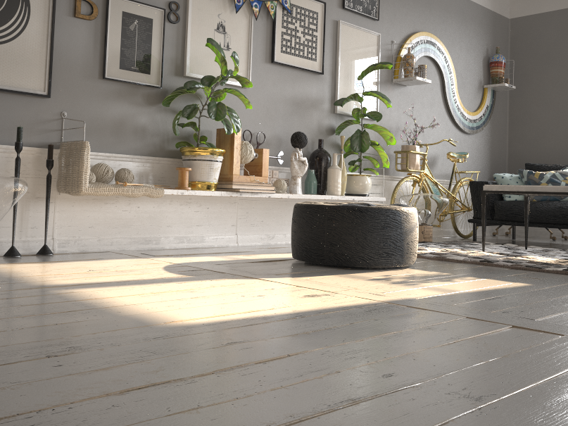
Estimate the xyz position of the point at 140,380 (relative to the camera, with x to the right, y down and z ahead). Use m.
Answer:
(-0.29, 0.33, 1.27)

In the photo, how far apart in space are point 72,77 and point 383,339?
2.69 metres

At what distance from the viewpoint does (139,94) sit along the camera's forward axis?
3947mm

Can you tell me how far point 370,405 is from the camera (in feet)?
3.88

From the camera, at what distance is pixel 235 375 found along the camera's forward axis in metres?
1.34

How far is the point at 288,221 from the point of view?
16.2 feet

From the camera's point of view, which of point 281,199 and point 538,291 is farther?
point 281,199

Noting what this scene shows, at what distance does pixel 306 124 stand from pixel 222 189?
1146mm

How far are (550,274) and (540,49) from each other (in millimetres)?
4632

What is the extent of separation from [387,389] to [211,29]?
3503mm

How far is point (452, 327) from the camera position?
6.28 ft

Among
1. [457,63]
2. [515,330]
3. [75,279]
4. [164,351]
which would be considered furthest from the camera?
[457,63]

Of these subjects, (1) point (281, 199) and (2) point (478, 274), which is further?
(1) point (281, 199)

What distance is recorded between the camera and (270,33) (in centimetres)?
471

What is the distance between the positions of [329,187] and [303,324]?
306cm

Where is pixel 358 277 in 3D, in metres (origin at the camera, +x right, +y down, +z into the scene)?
(0.36, 0.31, 3.03)

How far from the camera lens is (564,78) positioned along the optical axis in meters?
6.98

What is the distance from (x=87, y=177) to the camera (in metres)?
3.40

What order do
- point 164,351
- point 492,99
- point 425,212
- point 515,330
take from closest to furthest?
point 164,351
point 515,330
point 425,212
point 492,99

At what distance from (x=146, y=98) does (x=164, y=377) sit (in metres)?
2.97

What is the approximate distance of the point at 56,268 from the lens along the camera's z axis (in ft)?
9.60

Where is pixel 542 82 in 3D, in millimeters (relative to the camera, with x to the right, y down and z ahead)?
(3011, -1524, 7159)

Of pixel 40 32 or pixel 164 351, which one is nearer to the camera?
pixel 164 351
